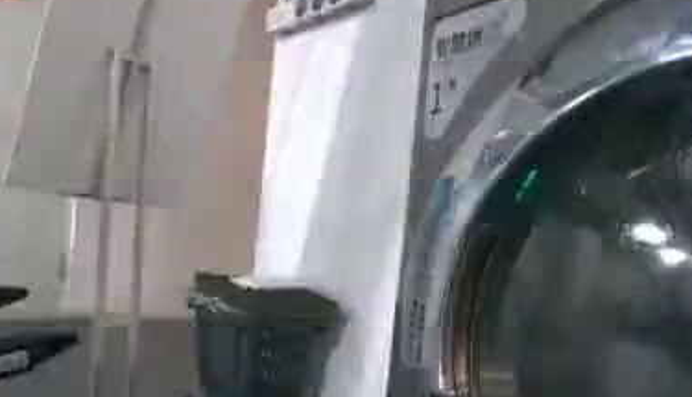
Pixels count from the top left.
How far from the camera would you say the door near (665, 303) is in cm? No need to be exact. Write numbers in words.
Fifty-one centimetres

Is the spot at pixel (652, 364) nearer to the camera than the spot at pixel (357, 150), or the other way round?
The spot at pixel (652, 364)

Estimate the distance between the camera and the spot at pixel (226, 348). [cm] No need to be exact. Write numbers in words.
One hundred ninety-three centimetres

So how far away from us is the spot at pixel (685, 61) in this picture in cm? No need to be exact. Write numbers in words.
Forty-seven centimetres

